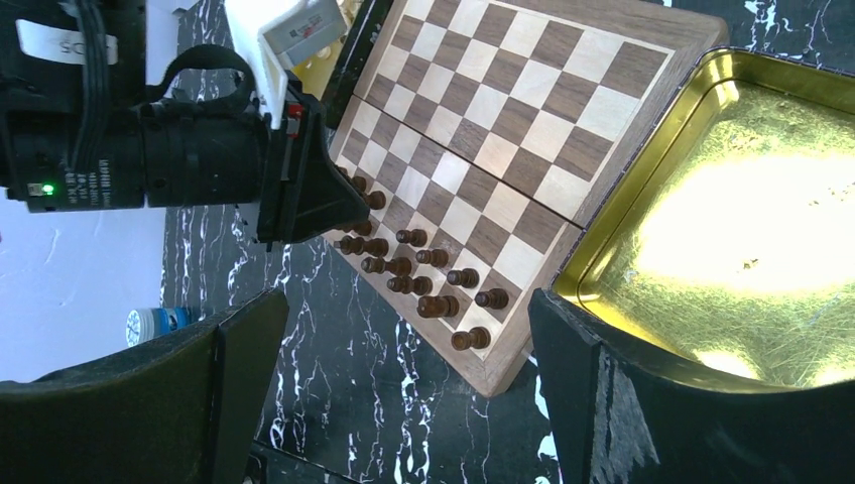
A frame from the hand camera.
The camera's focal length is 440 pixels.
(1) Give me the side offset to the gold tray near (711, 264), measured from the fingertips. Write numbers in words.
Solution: Right one hundred seventy-nine millimetres
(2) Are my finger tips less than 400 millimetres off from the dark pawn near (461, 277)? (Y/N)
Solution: Y
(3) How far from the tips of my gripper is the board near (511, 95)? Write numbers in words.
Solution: Two hundred thirty-seven millimetres
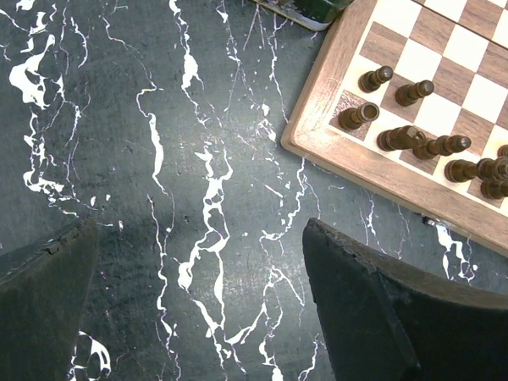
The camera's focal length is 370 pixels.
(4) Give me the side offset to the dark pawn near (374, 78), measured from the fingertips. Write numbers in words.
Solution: Right one hundred twenty-four millimetres
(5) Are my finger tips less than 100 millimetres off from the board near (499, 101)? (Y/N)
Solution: N
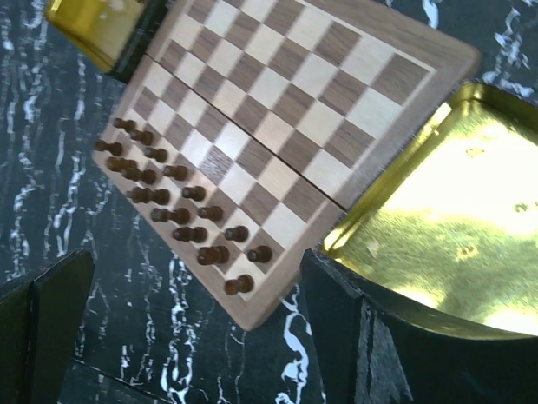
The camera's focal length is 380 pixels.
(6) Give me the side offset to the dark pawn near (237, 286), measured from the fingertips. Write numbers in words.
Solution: Right twenty-nine millimetres
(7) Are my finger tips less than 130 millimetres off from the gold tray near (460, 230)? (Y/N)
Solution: N
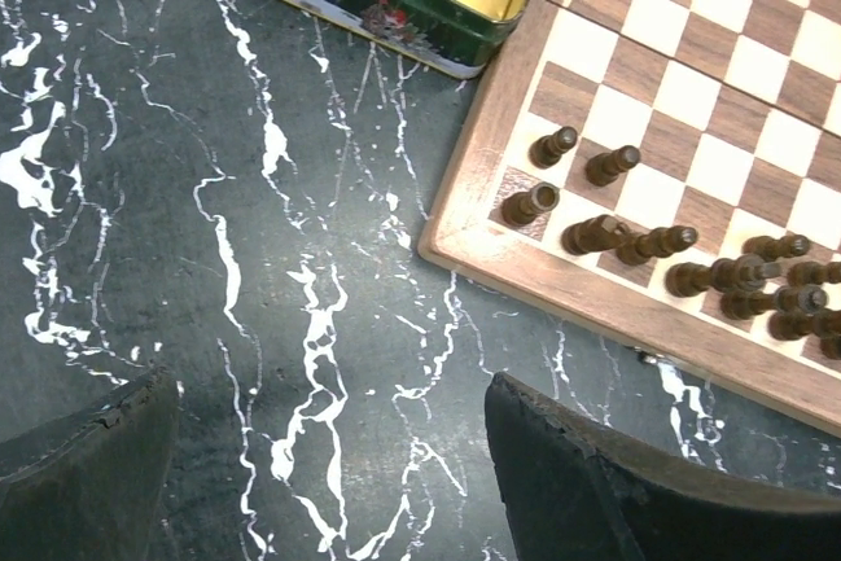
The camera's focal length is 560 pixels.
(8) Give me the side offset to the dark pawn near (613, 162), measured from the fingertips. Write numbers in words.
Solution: Right one hundred thirty-four millimetres
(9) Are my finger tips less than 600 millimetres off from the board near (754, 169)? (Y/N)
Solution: Y
